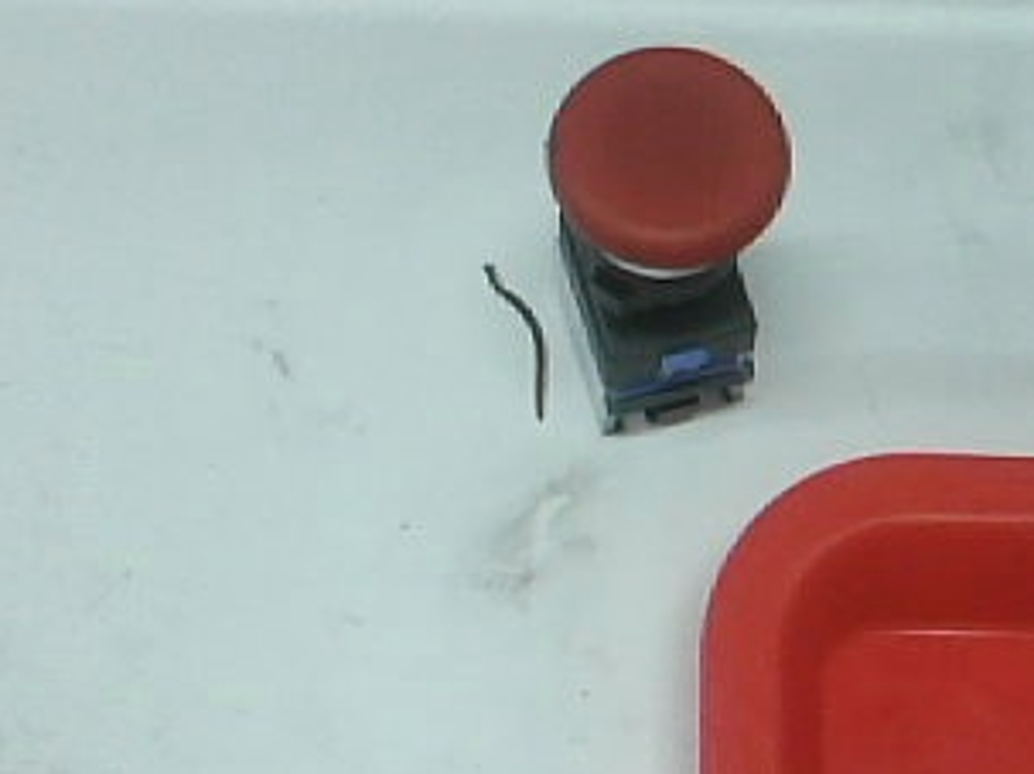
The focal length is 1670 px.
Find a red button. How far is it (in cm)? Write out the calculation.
Position in the image: (670, 148)
Endpoints: (551, 158), (790, 158)
Span in pixels = 790 - 551 = 239 px
Real span ≈ 3.7 cm
Depth = focal length × real span / span in pixels = 1670 × 3.7 / 239 = 25.9 cm
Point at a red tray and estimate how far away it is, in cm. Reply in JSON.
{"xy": [998, 680], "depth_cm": 30.9}
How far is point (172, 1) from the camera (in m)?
0.354
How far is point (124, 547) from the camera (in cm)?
31.5
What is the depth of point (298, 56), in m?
0.351
